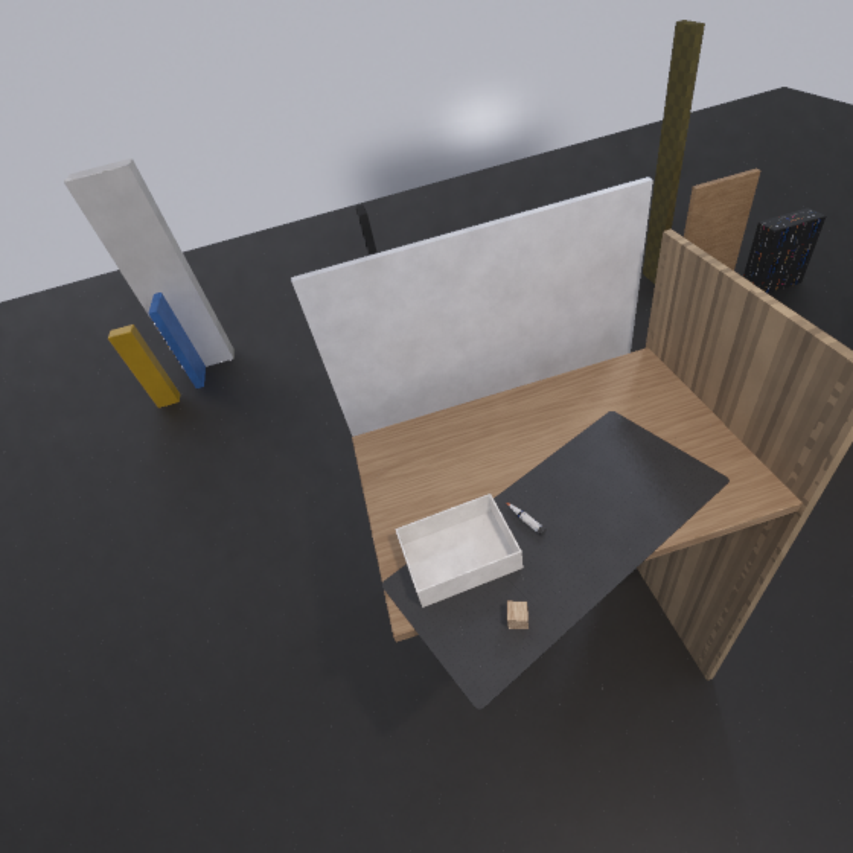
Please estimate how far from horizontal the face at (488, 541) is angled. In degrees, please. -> 0
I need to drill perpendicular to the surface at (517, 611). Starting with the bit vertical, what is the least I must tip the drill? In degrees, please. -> 1
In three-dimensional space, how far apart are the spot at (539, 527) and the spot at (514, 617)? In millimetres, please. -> 206
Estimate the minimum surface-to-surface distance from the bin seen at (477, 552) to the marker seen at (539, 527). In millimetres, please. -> 33
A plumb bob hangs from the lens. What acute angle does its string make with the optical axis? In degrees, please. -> 46
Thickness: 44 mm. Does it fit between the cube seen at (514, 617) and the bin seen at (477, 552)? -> Yes.
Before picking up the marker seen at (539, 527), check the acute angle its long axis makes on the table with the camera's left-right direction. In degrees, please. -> 52
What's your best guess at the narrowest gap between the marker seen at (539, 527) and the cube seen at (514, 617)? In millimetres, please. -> 159
